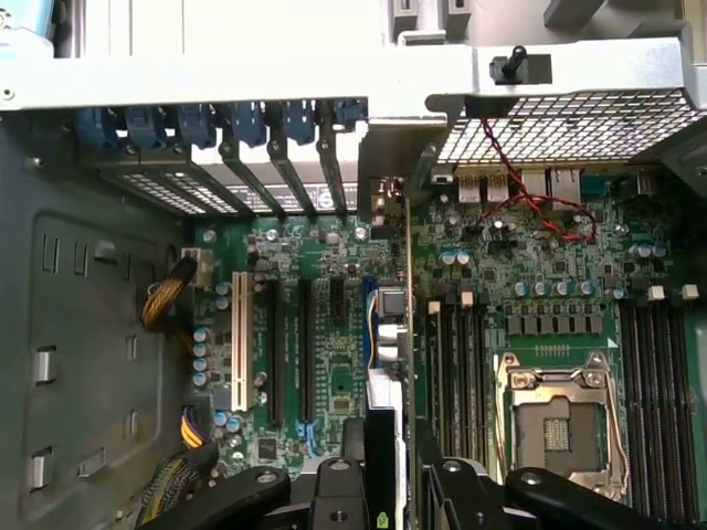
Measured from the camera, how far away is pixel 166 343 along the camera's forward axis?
26.2 cm

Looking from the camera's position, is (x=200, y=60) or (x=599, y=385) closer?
(x=200, y=60)

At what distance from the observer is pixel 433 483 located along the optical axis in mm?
95

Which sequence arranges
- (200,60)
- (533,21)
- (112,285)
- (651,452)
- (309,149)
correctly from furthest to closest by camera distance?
(533,21) → (651,452) → (112,285) → (309,149) → (200,60)

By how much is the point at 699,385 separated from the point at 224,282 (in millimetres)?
309

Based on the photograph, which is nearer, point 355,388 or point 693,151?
point 693,151

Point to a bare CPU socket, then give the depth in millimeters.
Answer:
(558, 424), 271 millimeters

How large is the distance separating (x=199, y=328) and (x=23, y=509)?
14.0 cm

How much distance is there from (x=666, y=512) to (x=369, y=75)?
307mm

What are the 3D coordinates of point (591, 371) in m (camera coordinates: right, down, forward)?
(0.149, 0.063, 0.269)

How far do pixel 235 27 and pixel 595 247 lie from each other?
0.985 ft

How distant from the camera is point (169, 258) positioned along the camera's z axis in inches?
10.65

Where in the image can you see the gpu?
(400, 332)

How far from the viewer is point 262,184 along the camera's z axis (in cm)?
22.4

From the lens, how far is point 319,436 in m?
0.276

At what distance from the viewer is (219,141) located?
0.594 feet

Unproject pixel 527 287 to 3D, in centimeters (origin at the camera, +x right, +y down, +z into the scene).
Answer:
(11.0, 1.1, 27.3)

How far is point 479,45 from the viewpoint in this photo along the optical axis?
30.7 centimetres

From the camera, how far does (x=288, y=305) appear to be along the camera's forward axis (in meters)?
0.284
